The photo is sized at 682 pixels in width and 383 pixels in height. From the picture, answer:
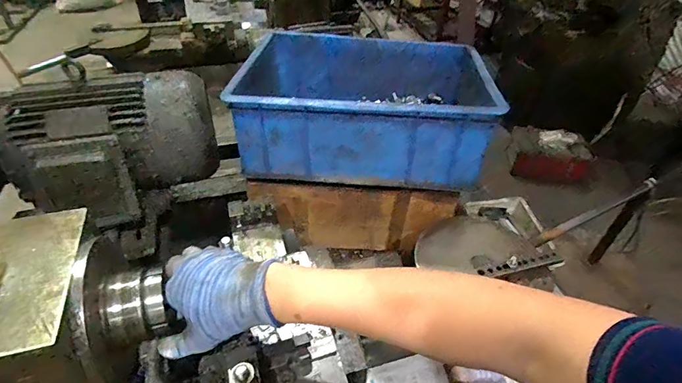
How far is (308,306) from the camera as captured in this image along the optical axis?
330 millimetres

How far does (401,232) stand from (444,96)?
0.967 feet

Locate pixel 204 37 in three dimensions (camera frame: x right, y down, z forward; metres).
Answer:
(-0.381, -0.431, 1.107)

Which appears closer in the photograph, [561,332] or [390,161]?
[561,332]

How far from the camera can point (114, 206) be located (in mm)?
588

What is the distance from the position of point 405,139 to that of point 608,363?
395 millimetres

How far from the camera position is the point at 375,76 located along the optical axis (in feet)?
2.743

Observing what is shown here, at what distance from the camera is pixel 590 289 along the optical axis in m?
1.665

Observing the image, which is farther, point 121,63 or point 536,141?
point 536,141

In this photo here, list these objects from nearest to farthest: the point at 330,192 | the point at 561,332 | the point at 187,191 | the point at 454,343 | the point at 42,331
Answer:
the point at 561,332
the point at 454,343
the point at 42,331
the point at 330,192
the point at 187,191

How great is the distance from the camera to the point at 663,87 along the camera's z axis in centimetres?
175.4

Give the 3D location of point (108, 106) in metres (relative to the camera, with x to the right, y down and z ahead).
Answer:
(-0.348, -0.127, 0.595)

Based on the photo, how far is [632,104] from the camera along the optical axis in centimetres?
202.5

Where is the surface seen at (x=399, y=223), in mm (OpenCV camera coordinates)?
(106, 57, 712)

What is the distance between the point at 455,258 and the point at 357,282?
0.311 meters

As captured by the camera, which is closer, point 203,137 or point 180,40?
point 203,137

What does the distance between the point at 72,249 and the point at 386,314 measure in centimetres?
29.6

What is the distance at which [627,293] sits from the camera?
5.373ft

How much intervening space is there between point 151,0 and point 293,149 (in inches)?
95.86

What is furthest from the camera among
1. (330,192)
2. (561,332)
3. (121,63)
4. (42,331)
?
(121,63)

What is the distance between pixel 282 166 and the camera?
0.630 m

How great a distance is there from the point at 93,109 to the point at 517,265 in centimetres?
64.9

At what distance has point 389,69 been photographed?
0.822 metres
